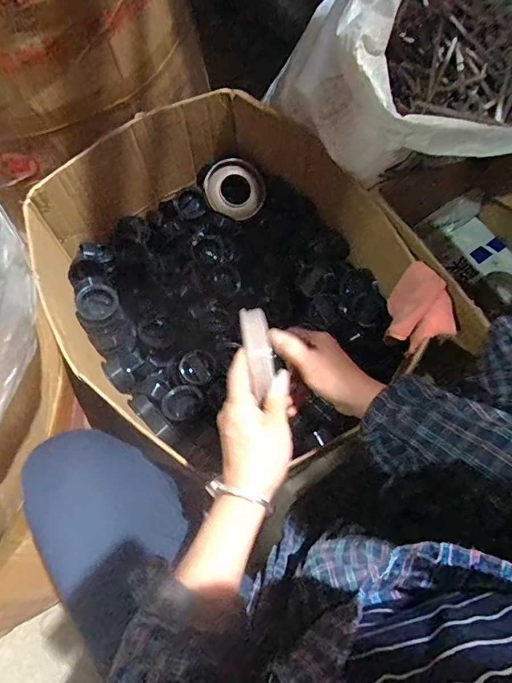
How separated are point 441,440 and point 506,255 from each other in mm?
786

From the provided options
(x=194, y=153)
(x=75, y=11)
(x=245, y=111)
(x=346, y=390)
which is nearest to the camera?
(x=346, y=390)

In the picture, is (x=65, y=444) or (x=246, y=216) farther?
(x=246, y=216)

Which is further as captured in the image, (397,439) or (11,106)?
(11,106)

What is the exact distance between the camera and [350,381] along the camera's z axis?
443 millimetres

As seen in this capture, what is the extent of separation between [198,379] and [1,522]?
13.43 inches

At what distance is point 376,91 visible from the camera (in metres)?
0.498

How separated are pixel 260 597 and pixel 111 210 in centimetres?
74.0

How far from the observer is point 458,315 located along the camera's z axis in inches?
24.48

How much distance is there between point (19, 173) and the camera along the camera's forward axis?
0.838 meters

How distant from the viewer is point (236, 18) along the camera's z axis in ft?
5.109

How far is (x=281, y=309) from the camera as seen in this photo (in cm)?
81.2

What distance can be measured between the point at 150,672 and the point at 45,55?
810 mm

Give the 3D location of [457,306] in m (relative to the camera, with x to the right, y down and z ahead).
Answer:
(0.294, -0.051, 0.618)

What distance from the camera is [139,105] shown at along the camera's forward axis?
820mm

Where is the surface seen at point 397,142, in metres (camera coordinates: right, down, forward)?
(0.184, -0.259, 0.554)

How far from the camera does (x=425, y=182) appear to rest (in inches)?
39.03

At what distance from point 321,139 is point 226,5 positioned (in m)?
1.248

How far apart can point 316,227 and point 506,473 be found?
0.596 m

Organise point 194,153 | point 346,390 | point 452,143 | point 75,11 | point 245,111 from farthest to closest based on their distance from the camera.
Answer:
point 194,153 → point 245,111 → point 75,11 → point 452,143 → point 346,390

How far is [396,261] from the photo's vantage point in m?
0.695

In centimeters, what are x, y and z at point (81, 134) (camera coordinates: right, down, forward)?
(-32.7, -38.6, 79.3)

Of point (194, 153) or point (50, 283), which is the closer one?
point (50, 283)
